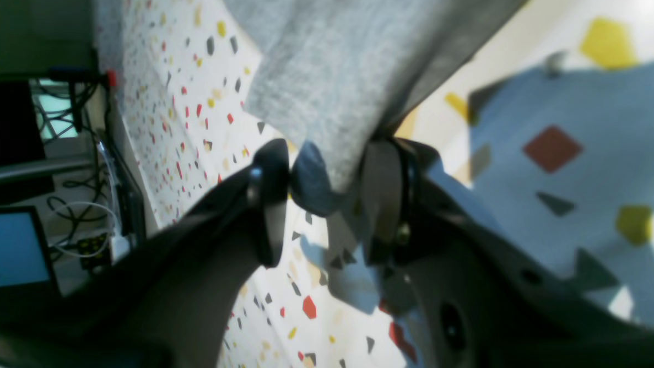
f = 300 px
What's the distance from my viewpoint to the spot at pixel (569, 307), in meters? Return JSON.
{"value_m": 0.051}
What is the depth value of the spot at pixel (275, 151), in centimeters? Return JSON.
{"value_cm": 10.0}
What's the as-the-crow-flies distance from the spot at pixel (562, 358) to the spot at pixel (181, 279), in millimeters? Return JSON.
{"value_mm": 67}
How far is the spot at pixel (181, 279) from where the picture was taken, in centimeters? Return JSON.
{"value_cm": 6.4}
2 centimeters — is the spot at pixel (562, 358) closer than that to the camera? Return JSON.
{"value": false}
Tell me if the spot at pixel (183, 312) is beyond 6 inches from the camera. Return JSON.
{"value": false}
